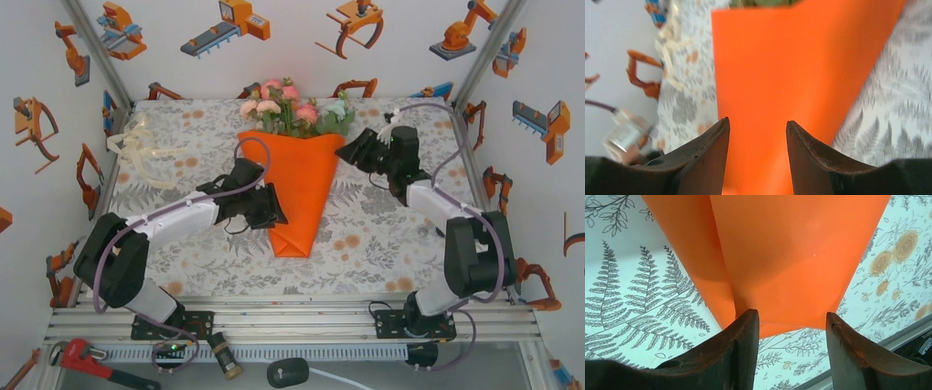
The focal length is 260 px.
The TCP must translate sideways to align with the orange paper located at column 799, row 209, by 0.4 cm to the right.
